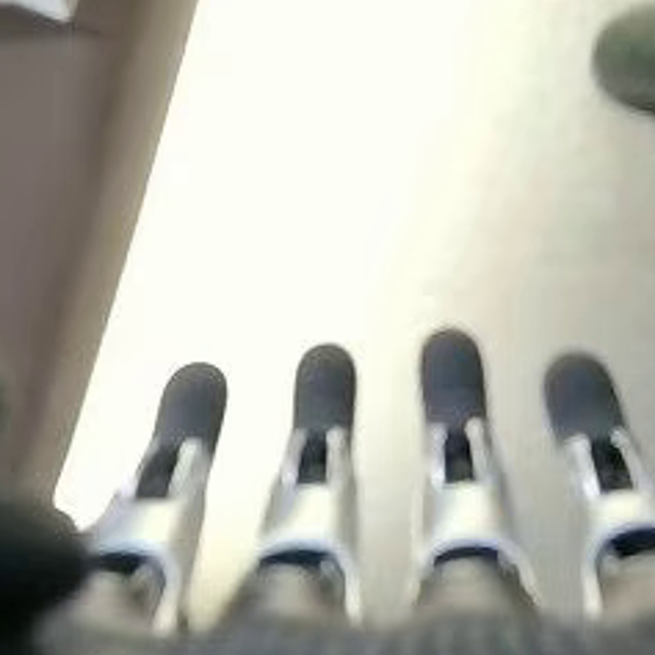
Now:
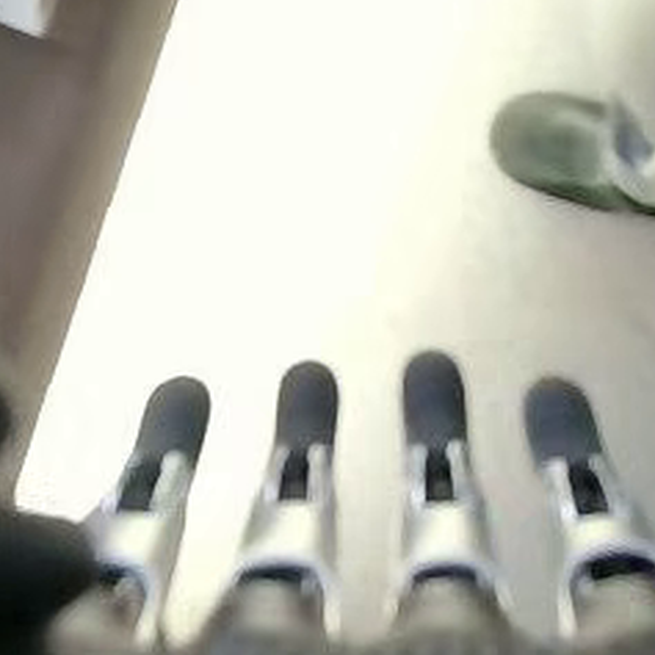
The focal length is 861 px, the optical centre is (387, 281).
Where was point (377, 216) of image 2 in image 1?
[403, 185]
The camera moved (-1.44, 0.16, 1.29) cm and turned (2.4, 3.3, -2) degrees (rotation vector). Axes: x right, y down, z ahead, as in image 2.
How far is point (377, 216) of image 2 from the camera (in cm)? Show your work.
Match in image 1: (403, 185)
Lens distortion: small
Corrected for the turn = (403, 185) rotated by (-2.4, -3.3, 2) degrees = (356, 221)
Shift in x = 356 − 377 = -21 px
Pixels from centre = 356 − 387 = -31 px
Depth = (focal length × move right − pixels from centre × move ahead) / shift = (861 × (-1.44) − (-31) × 1.29) / (-21) = (-1239.84 − (-39.99)) / (-21) = -1199.85 / (-21) = 57.1 cm
